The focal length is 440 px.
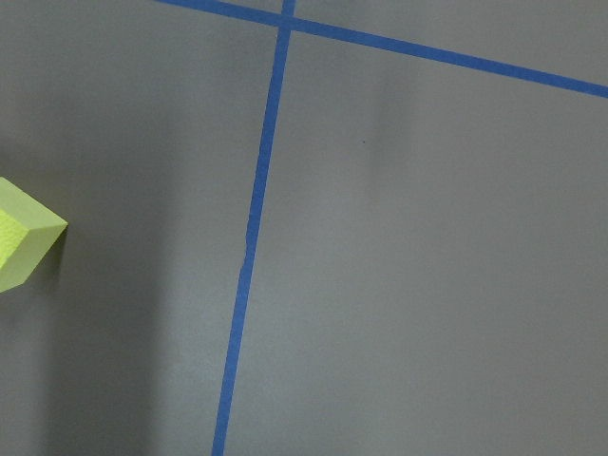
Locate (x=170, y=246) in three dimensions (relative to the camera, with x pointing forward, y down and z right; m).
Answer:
(0.359, 0.016, -0.109)

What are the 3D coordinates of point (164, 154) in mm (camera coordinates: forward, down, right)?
(352, -58, -112)

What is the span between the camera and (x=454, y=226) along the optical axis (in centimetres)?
39.0

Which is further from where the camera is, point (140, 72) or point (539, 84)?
point (539, 84)

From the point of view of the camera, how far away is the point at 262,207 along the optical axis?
366 millimetres

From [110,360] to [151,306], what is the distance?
0.183 feet

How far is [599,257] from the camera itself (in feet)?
1.353

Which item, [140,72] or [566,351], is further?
[566,351]

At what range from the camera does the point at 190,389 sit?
14.59 inches

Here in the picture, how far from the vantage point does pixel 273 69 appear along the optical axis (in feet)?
1.175

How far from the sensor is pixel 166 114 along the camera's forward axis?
35.0cm

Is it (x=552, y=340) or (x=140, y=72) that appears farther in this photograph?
(x=552, y=340)

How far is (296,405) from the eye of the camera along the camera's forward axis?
1.261 ft

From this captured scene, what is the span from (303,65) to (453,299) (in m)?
0.243

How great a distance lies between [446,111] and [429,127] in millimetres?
20

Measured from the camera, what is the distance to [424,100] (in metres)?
0.377

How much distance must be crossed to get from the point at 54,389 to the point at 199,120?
24.9 centimetres

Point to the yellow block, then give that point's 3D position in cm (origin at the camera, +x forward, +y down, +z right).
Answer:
[19,233], at (28.4, 0.4, -18.5)
